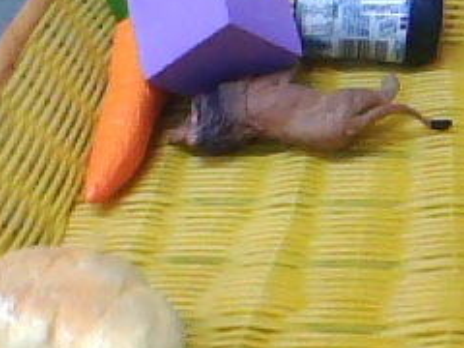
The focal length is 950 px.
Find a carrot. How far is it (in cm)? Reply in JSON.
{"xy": [134, 103], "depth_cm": 46.8}
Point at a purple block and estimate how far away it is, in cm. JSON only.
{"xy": [211, 6], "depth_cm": 44.6}
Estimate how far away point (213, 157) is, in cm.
48.1
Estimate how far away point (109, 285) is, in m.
0.321
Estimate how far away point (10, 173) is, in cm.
43.3
